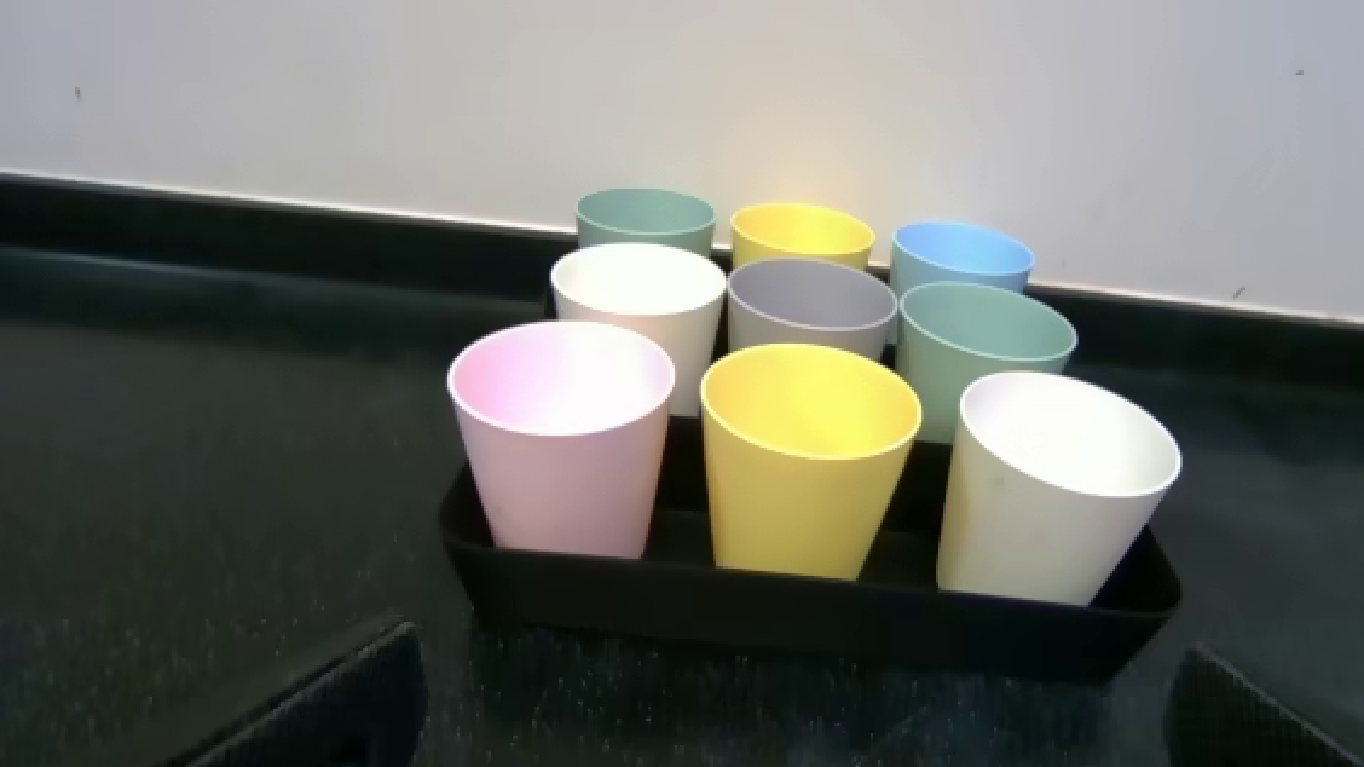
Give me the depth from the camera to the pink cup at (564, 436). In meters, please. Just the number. 0.238
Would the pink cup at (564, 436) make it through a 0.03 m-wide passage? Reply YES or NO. NO
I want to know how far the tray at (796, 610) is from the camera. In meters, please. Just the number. 0.268
